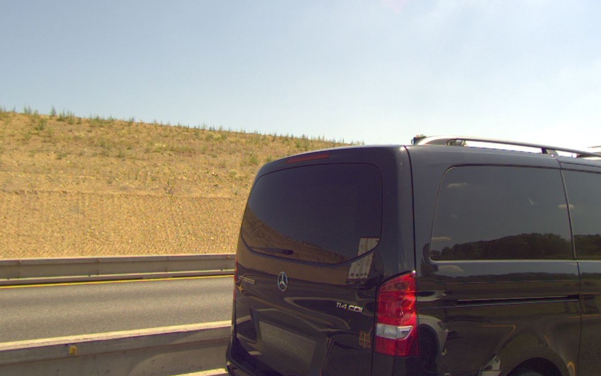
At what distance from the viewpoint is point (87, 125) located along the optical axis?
4915 cm

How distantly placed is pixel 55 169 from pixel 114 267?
3456 cm

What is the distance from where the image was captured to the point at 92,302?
7.77 m

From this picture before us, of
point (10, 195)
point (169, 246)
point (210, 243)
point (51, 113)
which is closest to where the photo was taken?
point (169, 246)

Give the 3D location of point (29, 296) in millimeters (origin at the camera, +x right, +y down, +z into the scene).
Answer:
(-4469, 1710, 8035)

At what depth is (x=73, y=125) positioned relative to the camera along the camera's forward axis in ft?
159

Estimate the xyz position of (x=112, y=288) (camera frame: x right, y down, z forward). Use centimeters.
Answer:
(-350, 179, 911)

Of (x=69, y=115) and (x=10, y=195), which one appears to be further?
(x=69, y=115)

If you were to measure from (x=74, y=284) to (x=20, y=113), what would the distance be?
1764 inches

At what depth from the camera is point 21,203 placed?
32.4 meters

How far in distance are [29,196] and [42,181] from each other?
2.23 m

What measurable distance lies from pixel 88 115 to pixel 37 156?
10724 millimetres

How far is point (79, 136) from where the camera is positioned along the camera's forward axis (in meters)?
47.0

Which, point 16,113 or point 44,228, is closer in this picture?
point 44,228

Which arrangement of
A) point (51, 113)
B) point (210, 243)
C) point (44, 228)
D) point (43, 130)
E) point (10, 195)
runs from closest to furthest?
point (210, 243) < point (44, 228) < point (10, 195) < point (43, 130) < point (51, 113)

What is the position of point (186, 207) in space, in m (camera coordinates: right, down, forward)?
(-0.42, 0.07, 1.81)

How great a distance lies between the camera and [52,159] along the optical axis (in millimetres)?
42358

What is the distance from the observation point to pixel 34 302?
758 centimetres

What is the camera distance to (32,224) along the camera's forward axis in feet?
101

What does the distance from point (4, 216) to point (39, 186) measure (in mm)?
4361

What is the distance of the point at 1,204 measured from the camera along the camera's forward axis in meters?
31.6

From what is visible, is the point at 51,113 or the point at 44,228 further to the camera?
the point at 51,113

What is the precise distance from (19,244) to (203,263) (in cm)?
3150
